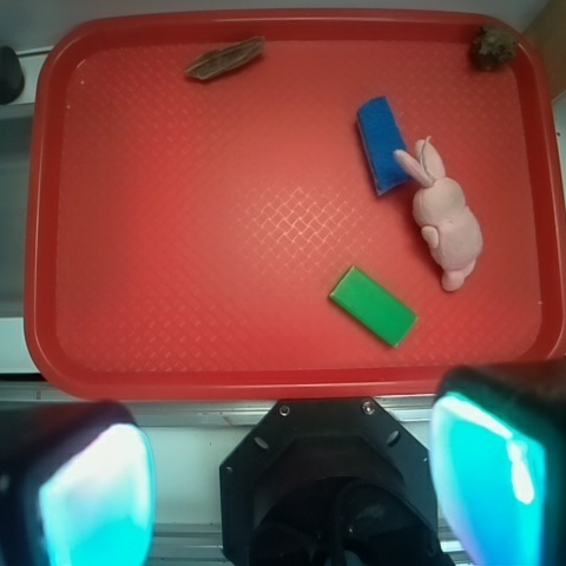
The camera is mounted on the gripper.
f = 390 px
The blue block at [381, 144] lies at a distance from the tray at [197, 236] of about 15.6 cm.
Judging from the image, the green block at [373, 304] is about 6.3 cm long.
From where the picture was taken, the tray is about 29.5 cm away.
